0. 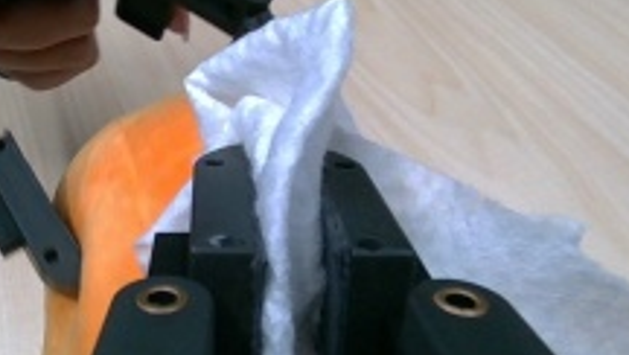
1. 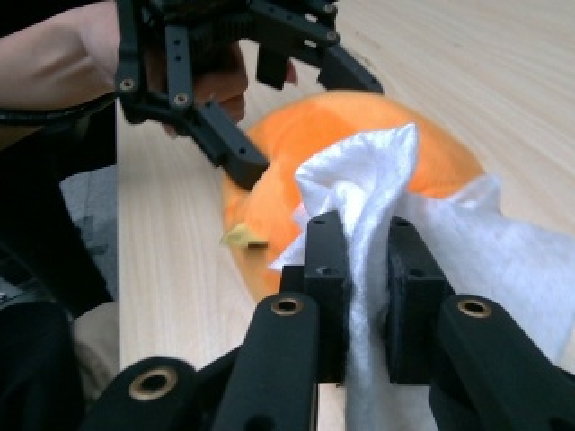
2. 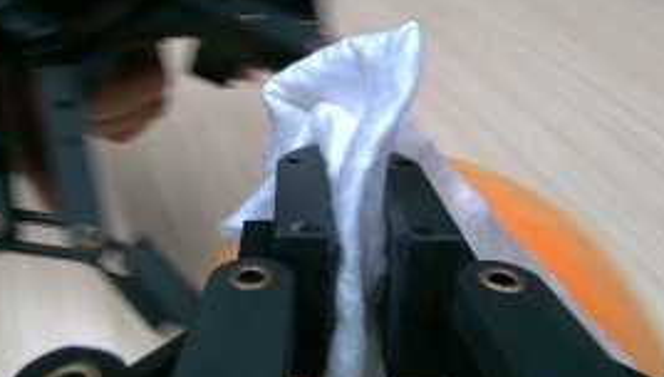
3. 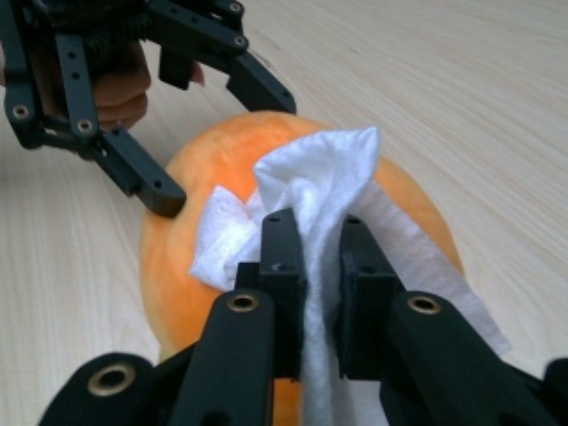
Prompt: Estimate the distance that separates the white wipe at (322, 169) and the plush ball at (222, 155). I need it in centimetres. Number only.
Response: 4.5

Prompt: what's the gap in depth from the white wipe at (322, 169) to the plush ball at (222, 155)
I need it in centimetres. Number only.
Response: 3.0

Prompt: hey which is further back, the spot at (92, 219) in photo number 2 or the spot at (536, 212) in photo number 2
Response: spot at (536, 212) in photo number 2

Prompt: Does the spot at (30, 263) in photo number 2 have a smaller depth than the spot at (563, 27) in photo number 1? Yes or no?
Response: Yes.

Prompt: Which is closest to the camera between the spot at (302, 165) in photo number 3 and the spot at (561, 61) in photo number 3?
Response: spot at (302, 165) in photo number 3

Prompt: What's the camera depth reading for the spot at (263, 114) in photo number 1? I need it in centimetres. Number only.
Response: 37.0

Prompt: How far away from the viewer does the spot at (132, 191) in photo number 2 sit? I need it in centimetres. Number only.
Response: 27.9

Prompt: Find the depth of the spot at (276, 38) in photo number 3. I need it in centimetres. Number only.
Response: 41.7

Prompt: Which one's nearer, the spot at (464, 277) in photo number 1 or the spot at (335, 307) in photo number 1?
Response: spot at (335, 307) in photo number 1

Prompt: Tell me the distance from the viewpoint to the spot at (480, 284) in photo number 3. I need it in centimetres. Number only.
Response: 20.4

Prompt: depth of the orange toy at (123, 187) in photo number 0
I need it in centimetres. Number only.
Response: 11.9

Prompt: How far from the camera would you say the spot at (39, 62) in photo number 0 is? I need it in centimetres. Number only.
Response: 19.8

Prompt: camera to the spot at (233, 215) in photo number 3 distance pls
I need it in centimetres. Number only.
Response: 11.3

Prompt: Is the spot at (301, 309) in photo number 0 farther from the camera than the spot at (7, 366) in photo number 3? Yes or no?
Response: No.

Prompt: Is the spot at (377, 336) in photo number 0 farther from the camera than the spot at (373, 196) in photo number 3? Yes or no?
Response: No.

